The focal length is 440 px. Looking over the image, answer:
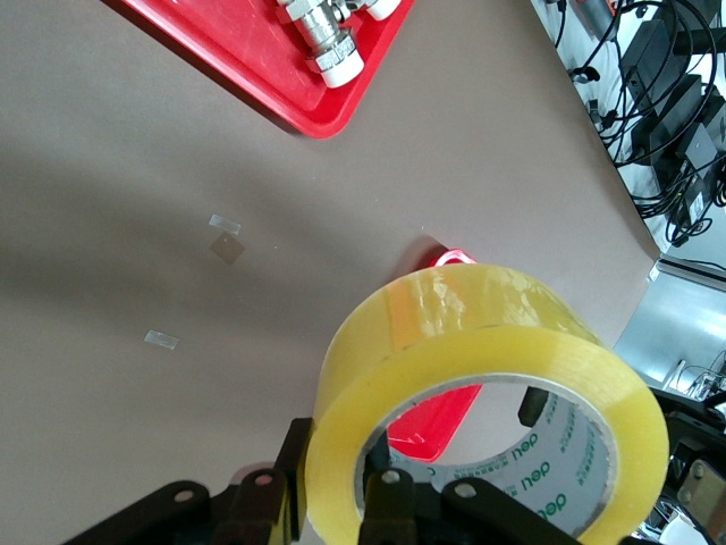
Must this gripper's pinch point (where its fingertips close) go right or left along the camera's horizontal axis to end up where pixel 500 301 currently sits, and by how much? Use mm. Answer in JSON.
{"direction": "right", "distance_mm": 50}

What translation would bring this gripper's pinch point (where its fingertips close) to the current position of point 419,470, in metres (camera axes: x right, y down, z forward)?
(0.032, 0.016, 0.012)

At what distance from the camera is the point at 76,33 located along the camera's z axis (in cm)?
32.2

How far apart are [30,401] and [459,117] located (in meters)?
0.558

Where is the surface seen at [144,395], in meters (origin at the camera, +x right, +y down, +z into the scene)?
(-0.231, 0.123, 0.454)

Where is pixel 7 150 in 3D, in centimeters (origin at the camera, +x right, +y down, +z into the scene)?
(-26.6, -9.4, 32.3)

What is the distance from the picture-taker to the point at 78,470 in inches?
17.37

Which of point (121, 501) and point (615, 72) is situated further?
point (615, 72)

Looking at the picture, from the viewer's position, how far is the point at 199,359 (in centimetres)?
47.6

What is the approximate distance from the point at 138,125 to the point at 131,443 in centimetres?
32.5

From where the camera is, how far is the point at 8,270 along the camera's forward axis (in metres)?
0.349

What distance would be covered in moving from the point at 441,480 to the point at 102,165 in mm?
355

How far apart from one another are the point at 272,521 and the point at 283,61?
40.9 centimetres

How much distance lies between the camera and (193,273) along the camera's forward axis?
43.8 centimetres

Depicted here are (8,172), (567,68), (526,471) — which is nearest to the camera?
(526,471)

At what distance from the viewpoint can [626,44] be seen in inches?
28.26

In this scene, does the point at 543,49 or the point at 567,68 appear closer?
the point at 543,49

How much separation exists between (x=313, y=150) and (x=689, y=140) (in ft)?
2.707

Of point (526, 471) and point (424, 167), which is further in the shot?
point (424, 167)

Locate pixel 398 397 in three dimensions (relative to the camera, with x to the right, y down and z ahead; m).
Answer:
(0.009, 0.034, 0.124)

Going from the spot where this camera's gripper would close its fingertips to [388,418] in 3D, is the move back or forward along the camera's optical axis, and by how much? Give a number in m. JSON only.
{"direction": "back", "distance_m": 0.038}

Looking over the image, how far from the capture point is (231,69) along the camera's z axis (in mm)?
375

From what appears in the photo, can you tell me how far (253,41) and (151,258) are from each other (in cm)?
21.8

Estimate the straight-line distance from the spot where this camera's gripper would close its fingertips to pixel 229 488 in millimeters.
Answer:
51

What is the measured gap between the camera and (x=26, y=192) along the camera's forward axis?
1.107ft

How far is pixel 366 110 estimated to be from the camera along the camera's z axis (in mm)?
485

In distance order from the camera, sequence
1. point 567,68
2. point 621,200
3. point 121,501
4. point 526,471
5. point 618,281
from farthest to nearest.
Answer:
point 618,281 → point 621,200 → point 567,68 → point 121,501 → point 526,471
